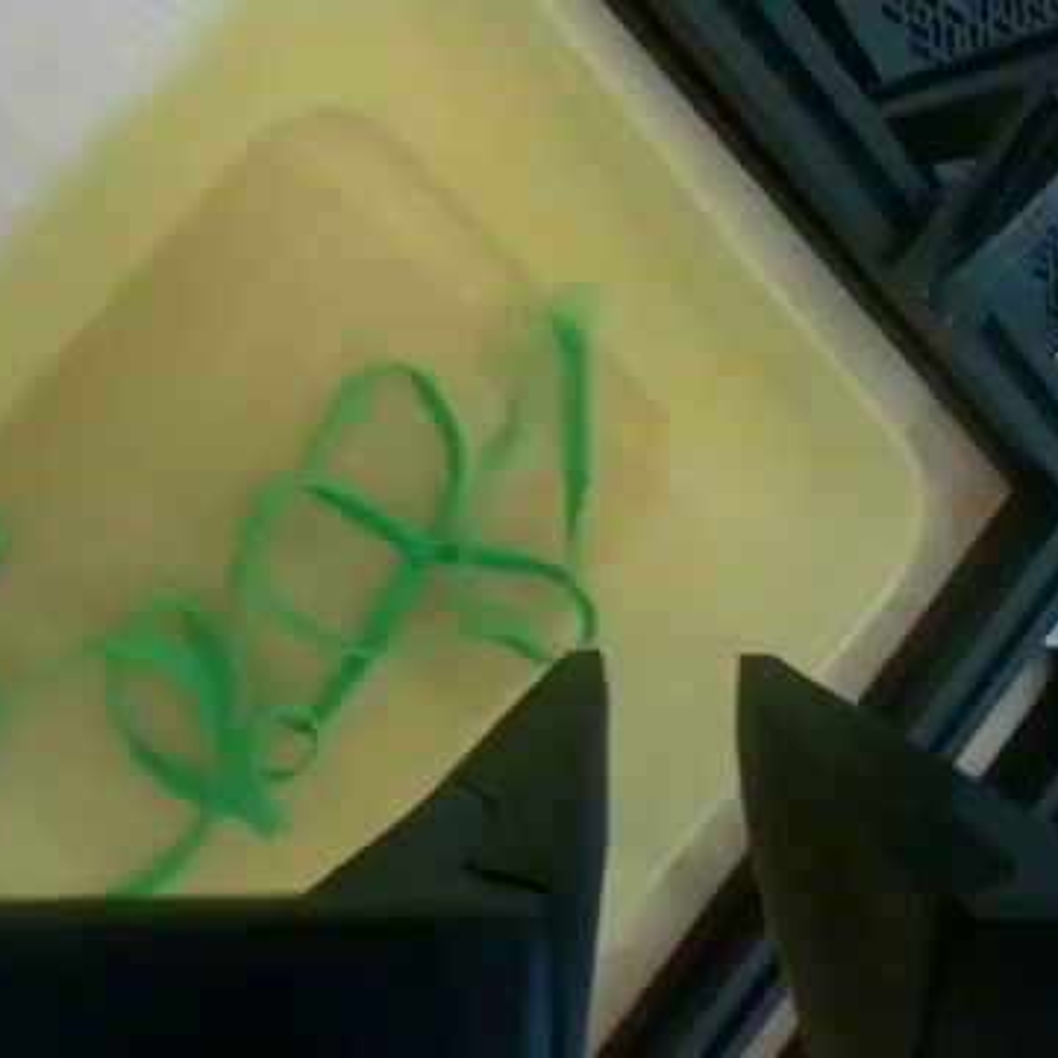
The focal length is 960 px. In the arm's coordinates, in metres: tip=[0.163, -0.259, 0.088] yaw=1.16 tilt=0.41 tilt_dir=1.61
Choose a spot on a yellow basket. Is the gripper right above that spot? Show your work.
Yellow basket: pixel (80, 386)
Going straight down, the gripper lands at: (460, 541)
Gap right in the picture ≈ -0.069 m
Gap up in the picture ≈ 0.032 m
Picture right, in the arm's axes = (cos(yaw), sin(yaw)) = (cos(1.16), sin(1.16)) = (0.399, 0.917)
Picture up, in the arm's axes = (-sin(yaw), cos(yaw)) = (-0.917, 0.399)
Move = gap right · picture right + gap up · picture up = -0.069 · (0.399, 0.917) + 0.032 · (-0.917, 0.399) = (-0.057, -0.051) m
Goal = tip + move = (0.163, -0.259) + (-0.057, -0.051) = (0.106, -0.310) m
Length of the move = √((-0.057)² + (-0.051)²) = 0.076 m
Lined up (within 0.02 m)? 0.076 ≥ 0.02, so no
